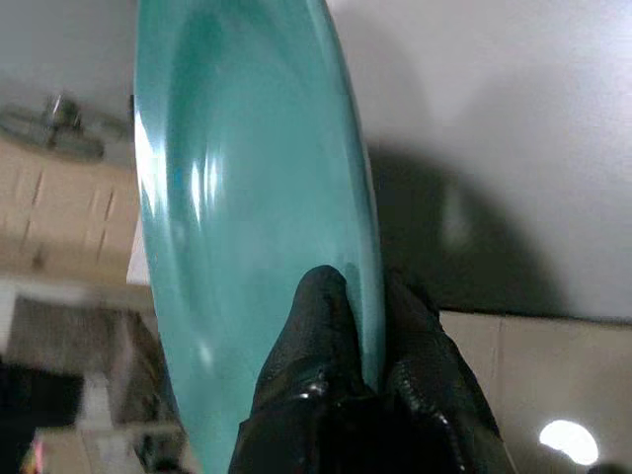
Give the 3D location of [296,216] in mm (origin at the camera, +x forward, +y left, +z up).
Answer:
(126, 6, 5)

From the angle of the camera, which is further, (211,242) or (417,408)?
(211,242)

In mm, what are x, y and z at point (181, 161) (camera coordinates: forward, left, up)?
(209, 70, 38)

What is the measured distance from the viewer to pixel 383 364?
0.07 meters

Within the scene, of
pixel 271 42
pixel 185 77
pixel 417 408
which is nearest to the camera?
pixel 417 408

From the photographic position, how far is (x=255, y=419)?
0.06 meters

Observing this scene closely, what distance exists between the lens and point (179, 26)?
0.16 m

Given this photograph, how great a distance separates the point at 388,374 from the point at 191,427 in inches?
6.07

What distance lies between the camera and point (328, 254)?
111 mm

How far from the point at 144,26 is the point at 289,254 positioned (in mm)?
119

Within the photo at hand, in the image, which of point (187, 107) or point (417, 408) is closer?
point (417, 408)

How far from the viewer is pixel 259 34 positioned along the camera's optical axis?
4.72 inches

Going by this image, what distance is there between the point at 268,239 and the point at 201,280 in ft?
0.26

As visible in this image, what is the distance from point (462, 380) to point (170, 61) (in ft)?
0.58

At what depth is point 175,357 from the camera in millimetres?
209

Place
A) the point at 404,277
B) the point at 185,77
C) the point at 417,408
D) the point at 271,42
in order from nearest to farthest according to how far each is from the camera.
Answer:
the point at 417,408
the point at 404,277
the point at 271,42
the point at 185,77

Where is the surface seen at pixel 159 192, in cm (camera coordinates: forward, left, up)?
(21.8, 8.5, 2.3)

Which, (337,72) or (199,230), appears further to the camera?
(199,230)

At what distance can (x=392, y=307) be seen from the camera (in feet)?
0.24

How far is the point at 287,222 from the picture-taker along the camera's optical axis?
13.2cm

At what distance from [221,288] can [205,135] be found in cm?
7.4

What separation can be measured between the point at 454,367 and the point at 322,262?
0.186 ft

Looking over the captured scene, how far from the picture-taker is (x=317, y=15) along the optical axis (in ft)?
0.21
